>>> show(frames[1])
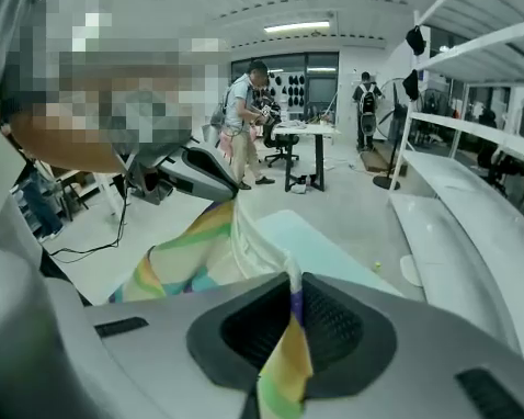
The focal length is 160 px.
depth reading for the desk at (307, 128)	5.3 ft.
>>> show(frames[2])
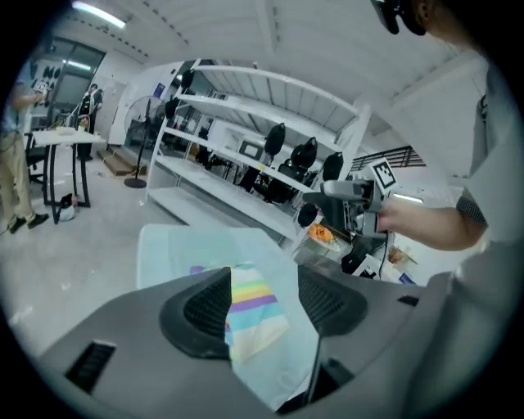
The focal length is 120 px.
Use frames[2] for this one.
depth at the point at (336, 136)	4.3 ft.
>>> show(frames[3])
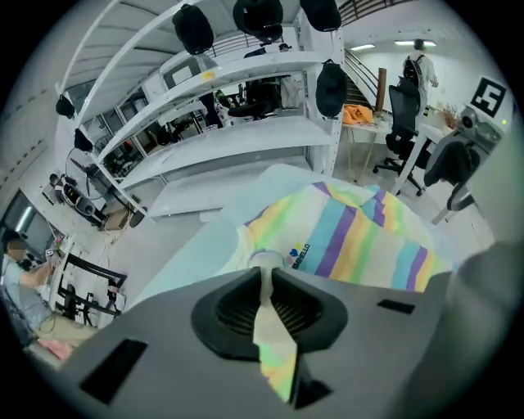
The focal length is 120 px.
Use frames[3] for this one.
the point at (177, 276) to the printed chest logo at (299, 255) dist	0.8 ft.
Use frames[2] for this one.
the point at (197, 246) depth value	1.4 ft.
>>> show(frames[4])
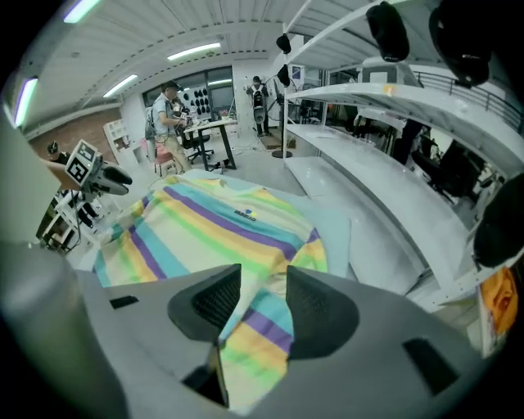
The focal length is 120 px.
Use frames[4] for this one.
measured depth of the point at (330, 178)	4.3 ft.
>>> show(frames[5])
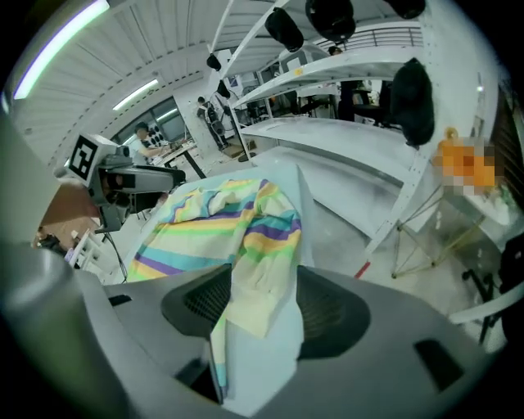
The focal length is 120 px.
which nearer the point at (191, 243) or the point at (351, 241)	The point at (191, 243).
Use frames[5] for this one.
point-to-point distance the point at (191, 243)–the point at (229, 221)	0.4 ft.
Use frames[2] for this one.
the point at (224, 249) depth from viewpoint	1.6 ft.
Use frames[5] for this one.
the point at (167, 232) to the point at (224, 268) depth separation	0.8 ft.
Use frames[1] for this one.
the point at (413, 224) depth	3.3 ft.
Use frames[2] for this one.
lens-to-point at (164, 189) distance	5.1 ft.
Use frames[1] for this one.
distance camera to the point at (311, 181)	6.8 ft.
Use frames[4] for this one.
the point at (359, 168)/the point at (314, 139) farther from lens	The point at (314, 139).
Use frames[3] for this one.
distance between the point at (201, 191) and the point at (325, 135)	3.9 ft.
